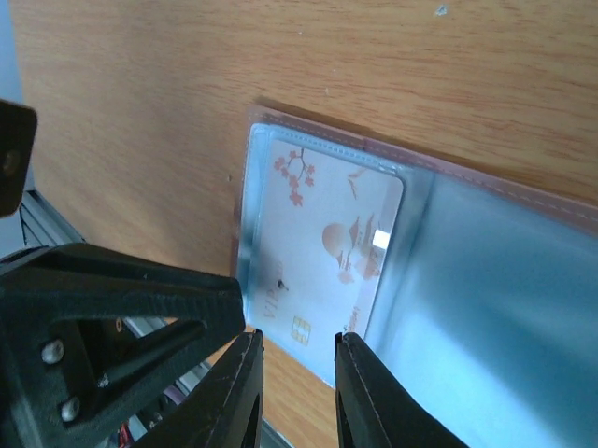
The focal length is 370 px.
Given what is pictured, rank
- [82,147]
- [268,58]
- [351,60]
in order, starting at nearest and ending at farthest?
[351,60], [268,58], [82,147]

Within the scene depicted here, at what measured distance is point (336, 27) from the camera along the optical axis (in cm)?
12.2

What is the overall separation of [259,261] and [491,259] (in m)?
0.092

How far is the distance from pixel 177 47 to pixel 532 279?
0.605 ft

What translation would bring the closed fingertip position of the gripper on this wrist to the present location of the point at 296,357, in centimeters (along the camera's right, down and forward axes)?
(0.0, 2.5, 6.1)

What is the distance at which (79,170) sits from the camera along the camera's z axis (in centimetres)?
32.0

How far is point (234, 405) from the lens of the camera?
6.6 cm

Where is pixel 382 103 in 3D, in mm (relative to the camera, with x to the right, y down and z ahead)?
(28, -38, 117)

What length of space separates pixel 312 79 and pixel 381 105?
0.030 metres

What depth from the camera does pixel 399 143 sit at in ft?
0.382

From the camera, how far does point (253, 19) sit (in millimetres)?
147

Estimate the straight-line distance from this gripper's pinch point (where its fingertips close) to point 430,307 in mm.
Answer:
43

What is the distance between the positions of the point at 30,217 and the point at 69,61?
28.9 centimetres

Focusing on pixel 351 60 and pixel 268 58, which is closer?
pixel 351 60

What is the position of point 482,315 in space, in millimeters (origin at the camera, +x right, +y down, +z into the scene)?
(52, 27, 102)

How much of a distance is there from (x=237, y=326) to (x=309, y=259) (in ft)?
0.124

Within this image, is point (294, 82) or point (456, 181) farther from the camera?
point (294, 82)

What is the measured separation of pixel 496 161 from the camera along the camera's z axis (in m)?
0.098

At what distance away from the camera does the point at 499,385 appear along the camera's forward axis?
10.3 cm

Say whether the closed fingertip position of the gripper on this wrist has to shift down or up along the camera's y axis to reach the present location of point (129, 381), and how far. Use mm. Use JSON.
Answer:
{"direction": "down", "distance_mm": 24}

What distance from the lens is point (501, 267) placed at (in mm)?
97

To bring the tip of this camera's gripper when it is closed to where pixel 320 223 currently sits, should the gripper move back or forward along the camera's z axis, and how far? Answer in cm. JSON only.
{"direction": "forward", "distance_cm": 3.5}

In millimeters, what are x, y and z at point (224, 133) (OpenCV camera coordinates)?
(-34, -42, 174)

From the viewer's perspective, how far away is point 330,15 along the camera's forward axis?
0.123m

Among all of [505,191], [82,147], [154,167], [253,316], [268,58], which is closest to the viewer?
[505,191]
